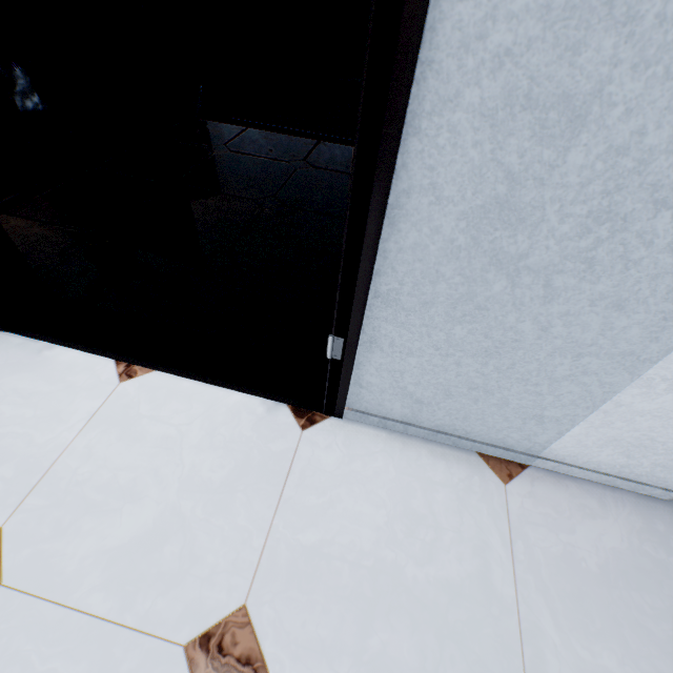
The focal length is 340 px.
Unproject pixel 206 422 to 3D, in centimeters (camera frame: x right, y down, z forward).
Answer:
(-48, 32, 125)

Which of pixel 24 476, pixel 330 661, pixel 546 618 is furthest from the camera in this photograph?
pixel 24 476

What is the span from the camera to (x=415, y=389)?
1.11 meters

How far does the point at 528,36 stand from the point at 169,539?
1.38m

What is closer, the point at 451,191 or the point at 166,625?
the point at 451,191

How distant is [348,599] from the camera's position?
94cm

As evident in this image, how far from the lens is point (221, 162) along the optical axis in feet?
9.18

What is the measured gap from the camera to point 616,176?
1.86 ft

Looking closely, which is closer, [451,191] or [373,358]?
[451,191]

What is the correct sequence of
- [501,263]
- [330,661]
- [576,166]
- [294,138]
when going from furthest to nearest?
[294,138], [330,661], [501,263], [576,166]

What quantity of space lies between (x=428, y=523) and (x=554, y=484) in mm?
510

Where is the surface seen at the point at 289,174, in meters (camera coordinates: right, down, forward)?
(-0.38, -1.33, 2.76)

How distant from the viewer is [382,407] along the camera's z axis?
1.23 metres

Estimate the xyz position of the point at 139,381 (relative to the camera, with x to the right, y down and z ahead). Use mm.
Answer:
(-788, 179, 1346)

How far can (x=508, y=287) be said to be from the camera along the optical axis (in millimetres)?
762

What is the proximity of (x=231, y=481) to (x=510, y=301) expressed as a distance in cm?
100

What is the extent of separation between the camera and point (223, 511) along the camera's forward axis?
106 centimetres

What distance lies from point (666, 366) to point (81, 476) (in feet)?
5.55

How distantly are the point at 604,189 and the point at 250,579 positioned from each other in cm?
123

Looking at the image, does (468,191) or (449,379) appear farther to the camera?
(449,379)

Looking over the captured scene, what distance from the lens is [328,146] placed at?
3.26 m

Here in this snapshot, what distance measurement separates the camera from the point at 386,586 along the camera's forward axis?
0.97 metres

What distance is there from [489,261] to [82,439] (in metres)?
1.39
